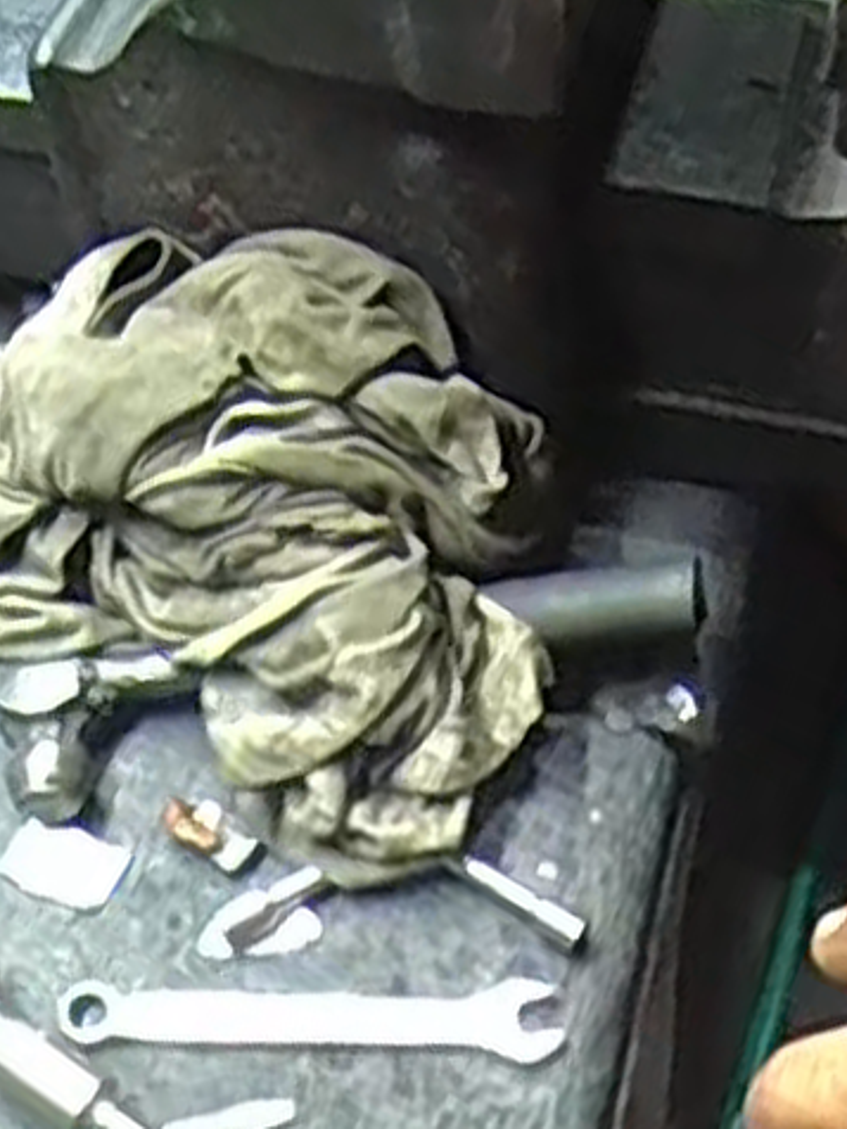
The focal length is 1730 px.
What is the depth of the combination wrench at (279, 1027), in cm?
54.6
